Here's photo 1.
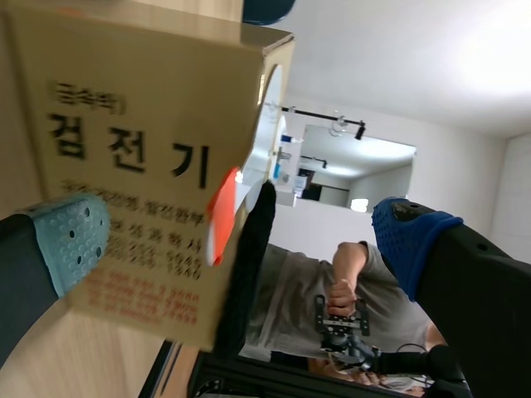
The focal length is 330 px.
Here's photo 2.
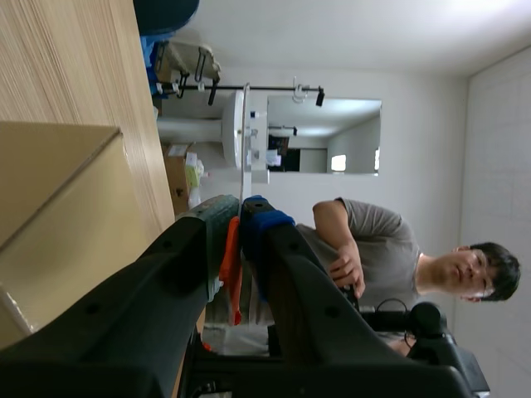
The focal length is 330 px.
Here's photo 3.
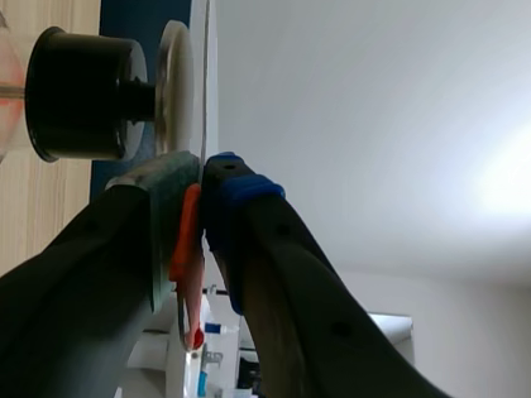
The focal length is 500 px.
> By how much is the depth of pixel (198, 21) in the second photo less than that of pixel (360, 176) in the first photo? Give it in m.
1.28 meters
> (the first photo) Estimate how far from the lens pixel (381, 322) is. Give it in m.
1.01 meters
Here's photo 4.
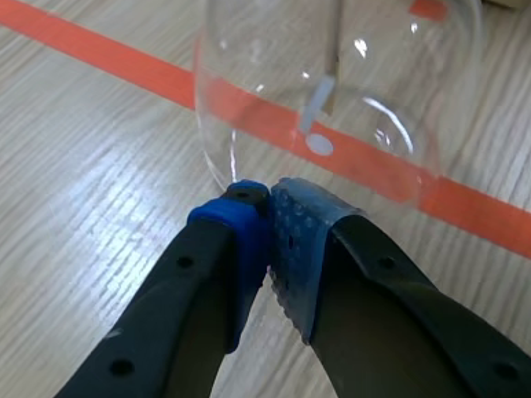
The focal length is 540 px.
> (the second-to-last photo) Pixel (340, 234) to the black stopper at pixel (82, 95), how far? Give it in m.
2.12 meters
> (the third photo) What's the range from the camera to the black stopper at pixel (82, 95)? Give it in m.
0.13 meters
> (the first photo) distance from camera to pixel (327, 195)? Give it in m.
3.05 meters
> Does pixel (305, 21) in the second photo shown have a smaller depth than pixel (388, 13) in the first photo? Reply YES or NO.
NO
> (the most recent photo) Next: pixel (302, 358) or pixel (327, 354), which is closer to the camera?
Pixel (327, 354)
